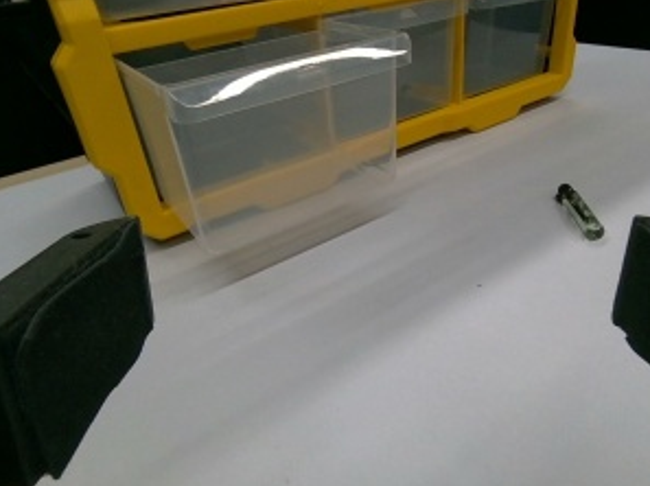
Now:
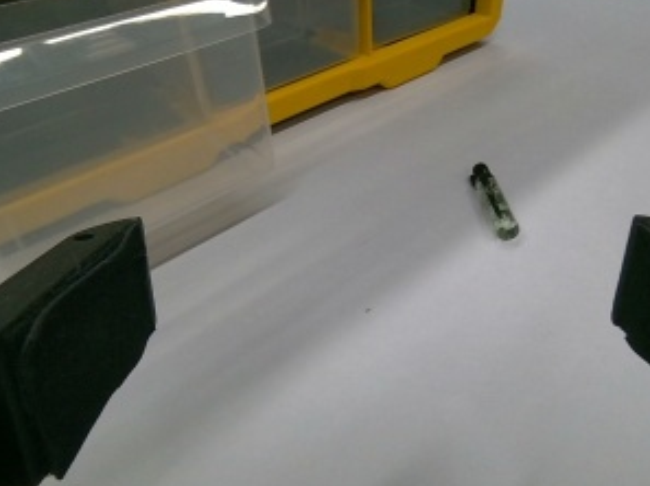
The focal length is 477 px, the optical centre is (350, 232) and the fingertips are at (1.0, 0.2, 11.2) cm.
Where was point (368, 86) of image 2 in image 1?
[458, 129]
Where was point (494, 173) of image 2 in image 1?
[577, 191]
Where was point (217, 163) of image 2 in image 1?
[339, 182]
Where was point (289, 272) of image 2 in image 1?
[407, 261]
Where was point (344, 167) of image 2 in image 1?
[444, 189]
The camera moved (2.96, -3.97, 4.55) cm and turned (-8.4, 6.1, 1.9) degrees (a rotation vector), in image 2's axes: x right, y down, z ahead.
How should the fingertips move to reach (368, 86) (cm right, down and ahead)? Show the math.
Same point in image 1: (458, 129)
Lens distortion: small
Without the rotation = (458, 129) rotated by (8.4, -6.1, -1.9) degrees = (404, 53)
Disparity in x = 404 - 368 = 36 px
Pixels from centre = 404 - 350 = 54 px
Depth = (focal length * move right - pixels from centre * move ahead) / disparity = (477 * 2.96 - 54 * 4.55) / 36 = (1411.92 - 245.7) / 36 = 1166.22 / 36 = 32.4 cm
Right of the camera = (x - centre x) * depth / focal length = (368 - 350) * 32.4 / 477 = 1.2 cm
Down from the camera = (y - centre y) * depth / focal length = (86 - 232) * 32.4 / 477 = -9.9 cm
Offset = (right, down, depth) - fingertips = (1.2, -9.9, 32.4) - (1.0, 0.2, 11.2) = (0.2, -10.1, 21.2) cm
Between the fingers? no
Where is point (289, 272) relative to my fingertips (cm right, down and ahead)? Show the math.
Same point in image 1: (407, 261)
Lens distortion: small
Without the rotation = (407, 261) rotated by (8.4, -6.1, -1.9) degrees = (356, 190)
Disparity in y = 190 - 272 = -82 px
Pixels from centre = 190 - 232 = -42 px
Depth = (focal length * move down - pixels from centre * move ahead) / disparity = (477 * (-3.97) - (-42) * 4.55) / (-82) = (-1893.69 - (-191.1)) / (-82) = -1702.59 / (-82) = 20.8 cm
Right of the camera = (x - centre x) * depth / focal length = (289 - 350) * 20.8 / 477 = -2.7 cm
Down from the camera = (y - centre y) * depth / focal length = (272 - 232) * 20.8 / 477 = 1.7 cm
Offset = (right, down, depth) - fingertips = (-2.7, 1.7, 20.8) - (1.0, 0.2, 11.2) = (-3.7, 1.5, 9.6) cm
Between the fingers? no
